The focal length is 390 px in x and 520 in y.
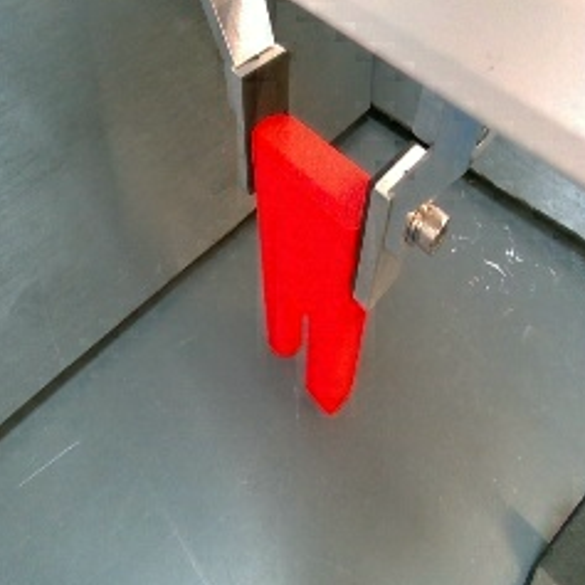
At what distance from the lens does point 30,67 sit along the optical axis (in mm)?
194

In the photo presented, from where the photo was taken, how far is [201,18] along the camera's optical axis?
238mm

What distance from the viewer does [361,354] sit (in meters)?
0.21

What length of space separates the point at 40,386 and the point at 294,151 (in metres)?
0.16

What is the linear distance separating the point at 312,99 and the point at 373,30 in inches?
8.47

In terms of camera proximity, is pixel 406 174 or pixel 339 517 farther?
pixel 339 517

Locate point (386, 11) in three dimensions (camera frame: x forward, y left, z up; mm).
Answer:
(73, -18, 40)

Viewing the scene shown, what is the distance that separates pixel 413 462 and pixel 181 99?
0.656ft

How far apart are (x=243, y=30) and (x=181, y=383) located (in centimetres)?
13.6

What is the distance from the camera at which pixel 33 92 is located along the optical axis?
19.4 centimetres

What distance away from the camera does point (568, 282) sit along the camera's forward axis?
0.767ft

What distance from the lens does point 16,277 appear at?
7.54 inches

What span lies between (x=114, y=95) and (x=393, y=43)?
0.19 metres

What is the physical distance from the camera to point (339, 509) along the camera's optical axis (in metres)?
0.17

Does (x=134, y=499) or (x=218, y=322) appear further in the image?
(x=218, y=322)

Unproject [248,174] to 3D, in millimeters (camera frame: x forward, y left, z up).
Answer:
(151, 17, 35)

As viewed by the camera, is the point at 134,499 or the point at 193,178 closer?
the point at 134,499

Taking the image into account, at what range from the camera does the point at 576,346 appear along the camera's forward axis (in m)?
0.21

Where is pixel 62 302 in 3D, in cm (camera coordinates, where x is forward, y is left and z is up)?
(20.2, 12.2, -0.4)

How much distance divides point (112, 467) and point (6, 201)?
112 millimetres

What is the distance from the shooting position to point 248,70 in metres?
0.14

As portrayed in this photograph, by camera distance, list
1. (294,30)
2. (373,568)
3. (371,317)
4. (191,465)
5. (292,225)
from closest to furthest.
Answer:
(292,225) < (373,568) < (191,465) < (371,317) < (294,30)

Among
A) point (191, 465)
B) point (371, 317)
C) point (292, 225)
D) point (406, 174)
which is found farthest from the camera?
point (371, 317)
